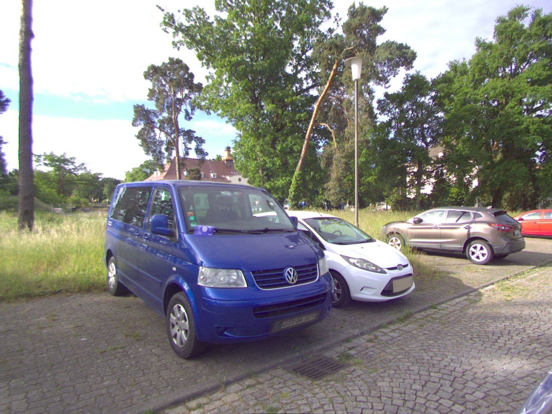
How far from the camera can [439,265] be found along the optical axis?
925 centimetres

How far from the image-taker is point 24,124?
13195 millimetres

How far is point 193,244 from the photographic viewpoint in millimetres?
3659

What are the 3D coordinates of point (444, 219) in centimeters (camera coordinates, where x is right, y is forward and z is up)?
(518, 1041, -37)

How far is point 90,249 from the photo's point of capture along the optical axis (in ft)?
24.2

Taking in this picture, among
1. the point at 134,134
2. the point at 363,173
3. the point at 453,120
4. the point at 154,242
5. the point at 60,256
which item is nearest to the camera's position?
the point at 154,242

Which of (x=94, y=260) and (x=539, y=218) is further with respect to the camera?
(x=539, y=218)

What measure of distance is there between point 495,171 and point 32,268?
1936 inches

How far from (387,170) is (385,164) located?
84 cm

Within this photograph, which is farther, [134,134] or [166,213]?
[134,134]

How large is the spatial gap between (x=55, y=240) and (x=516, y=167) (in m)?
47.0

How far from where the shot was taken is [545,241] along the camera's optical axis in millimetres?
15222

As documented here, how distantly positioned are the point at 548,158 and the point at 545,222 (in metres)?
30.3

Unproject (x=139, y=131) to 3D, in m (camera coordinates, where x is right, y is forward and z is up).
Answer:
(-18.24, 46.12, 9.68)

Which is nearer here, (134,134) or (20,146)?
(20,146)

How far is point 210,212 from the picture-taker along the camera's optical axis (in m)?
5.45

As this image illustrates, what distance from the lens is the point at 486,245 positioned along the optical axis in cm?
947

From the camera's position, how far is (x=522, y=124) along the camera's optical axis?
39.5 meters

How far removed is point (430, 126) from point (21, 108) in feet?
135

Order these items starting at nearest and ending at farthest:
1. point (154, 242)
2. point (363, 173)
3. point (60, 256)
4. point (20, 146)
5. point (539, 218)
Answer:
1. point (154, 242)
2. point (60, 256)
3. point (20, 146)
4. point (539, 218)
5. point (363, 173)

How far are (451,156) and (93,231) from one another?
39.8 meters

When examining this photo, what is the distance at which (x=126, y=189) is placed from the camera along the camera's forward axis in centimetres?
602

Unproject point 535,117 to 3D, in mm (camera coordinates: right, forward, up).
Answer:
(29363, 37942, 9756)
